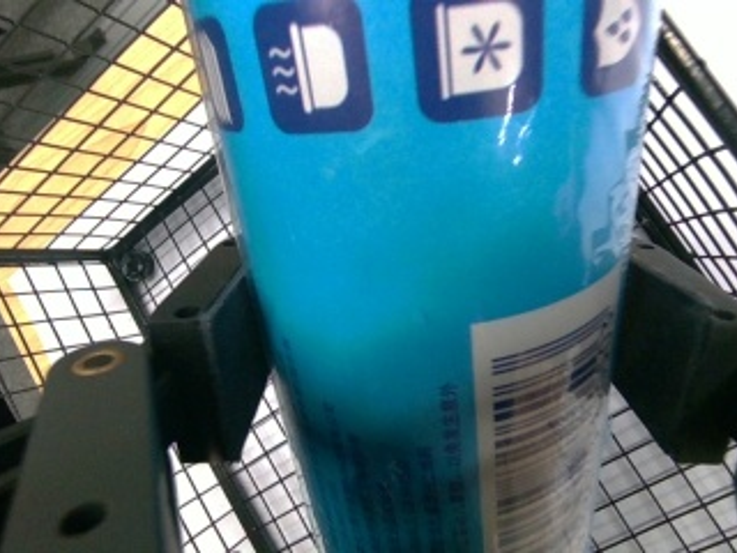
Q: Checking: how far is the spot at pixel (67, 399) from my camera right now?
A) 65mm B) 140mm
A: A
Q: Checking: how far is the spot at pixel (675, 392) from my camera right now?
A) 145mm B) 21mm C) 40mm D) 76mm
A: D
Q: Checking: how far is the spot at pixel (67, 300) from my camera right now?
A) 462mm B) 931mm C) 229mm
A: C
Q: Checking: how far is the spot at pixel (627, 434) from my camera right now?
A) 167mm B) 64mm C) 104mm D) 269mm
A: A
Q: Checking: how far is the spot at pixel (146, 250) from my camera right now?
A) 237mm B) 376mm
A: A
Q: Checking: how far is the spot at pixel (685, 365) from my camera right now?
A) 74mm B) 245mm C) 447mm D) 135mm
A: A
